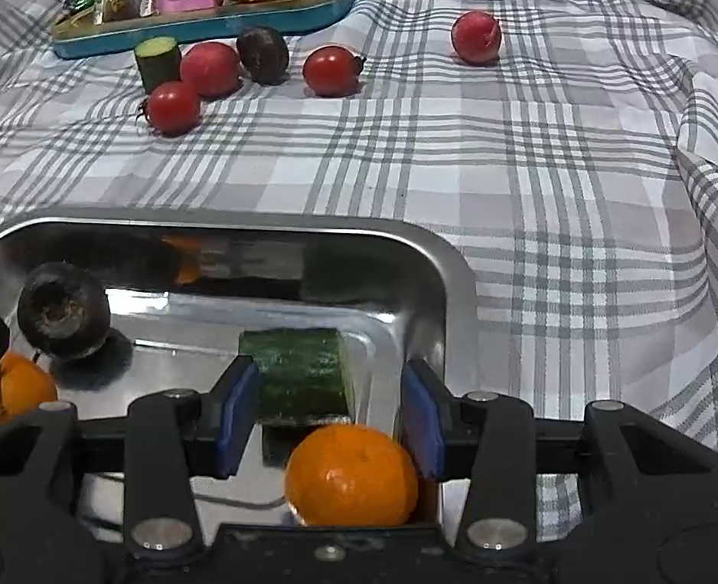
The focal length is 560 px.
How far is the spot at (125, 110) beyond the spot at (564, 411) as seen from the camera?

roughly 16.3cm

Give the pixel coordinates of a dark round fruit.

(63, 310)

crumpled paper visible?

no

